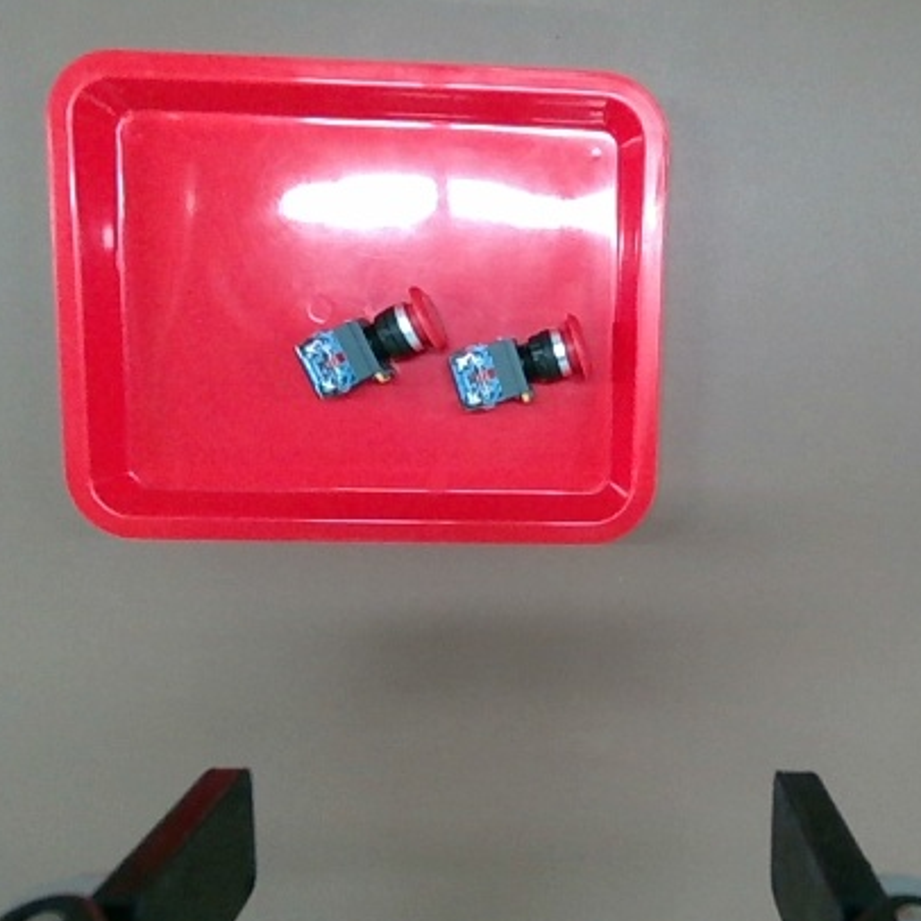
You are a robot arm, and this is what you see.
The red tray is roughly 0.331 m across.
